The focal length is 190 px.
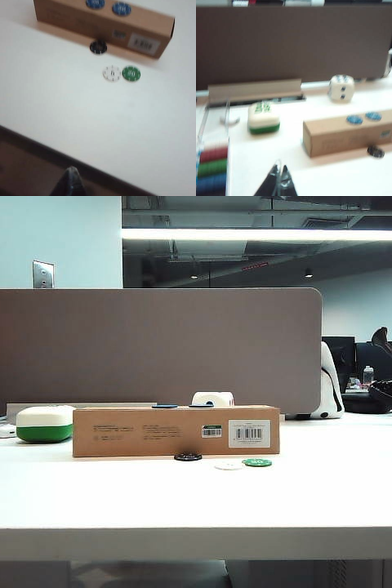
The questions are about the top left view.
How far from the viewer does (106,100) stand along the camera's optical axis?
0.369 meters

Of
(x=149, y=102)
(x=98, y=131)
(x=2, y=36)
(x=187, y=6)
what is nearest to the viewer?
(x=98, y=131)

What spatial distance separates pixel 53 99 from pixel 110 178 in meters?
0.170

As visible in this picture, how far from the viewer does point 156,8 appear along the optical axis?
511mm

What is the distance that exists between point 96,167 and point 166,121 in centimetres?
15.4

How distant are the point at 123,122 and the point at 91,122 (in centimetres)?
6.0

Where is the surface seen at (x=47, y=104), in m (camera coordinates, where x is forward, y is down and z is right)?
(0.351, 0.012, -0.094)

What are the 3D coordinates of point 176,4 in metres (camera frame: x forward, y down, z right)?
(0.528, -0.253, 0.212)

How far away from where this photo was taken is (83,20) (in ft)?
1.317

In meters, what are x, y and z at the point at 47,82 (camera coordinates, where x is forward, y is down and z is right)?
(0.373, -0.030, -0.100)

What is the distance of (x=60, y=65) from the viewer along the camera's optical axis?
1.295 feet

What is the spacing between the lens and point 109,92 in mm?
378

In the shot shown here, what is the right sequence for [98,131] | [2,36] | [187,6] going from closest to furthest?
[98,131]
[2,36]
[187,6]

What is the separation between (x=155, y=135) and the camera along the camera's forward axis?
1.141ft

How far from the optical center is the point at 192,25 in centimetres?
49.6

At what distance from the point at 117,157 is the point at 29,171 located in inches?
25.99

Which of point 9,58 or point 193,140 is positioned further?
point 9,58

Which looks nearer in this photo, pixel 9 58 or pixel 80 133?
pixel 80 133

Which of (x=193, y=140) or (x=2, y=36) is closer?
(x=193, y=140)

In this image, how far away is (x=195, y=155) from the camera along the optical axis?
339 millimetres

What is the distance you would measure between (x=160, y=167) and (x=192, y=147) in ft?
0.236

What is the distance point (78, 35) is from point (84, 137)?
9.41 inches

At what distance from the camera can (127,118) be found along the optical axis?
357 millimetres
